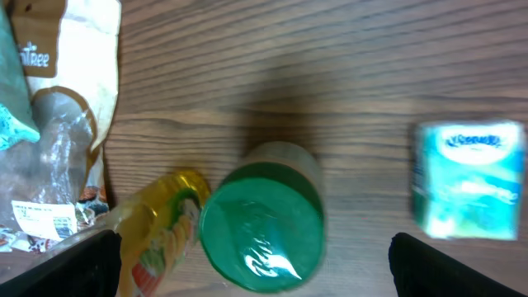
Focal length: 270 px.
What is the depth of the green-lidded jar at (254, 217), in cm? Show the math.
Physical span ~ 6.0 cm
Edge pixels: (201, 220), (323, 215)
Span in the image = sqrt((323 - 201)**2 + (220 - 215)**2) = 122 px
Depth = focal length * physical span / span in the image = 270 * 6.0 / 122 = 13.3 cm
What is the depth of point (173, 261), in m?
0.168
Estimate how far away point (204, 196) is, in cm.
21.8
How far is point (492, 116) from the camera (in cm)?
17.4
